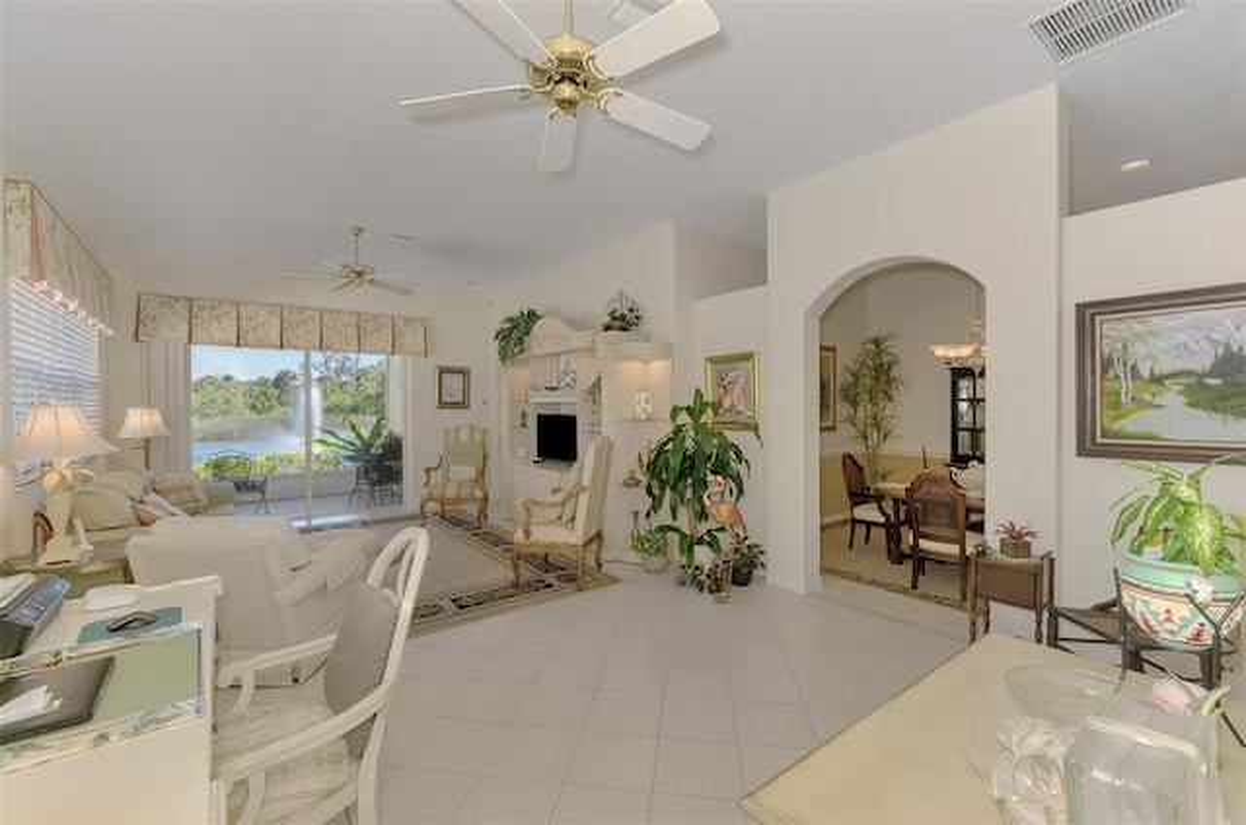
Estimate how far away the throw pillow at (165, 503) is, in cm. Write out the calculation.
Edge pixels: (147, 494), (187, 516)
Physical size ~ 36.1 cm
Size in the image = sqrt((187 - 147)**2 + (516 - 494)**2) = 46 px
Focal length ~ 530 px
Depth = focal length * physical size / size in the image = 530 * 36.1 / 46 = 415.9 cm
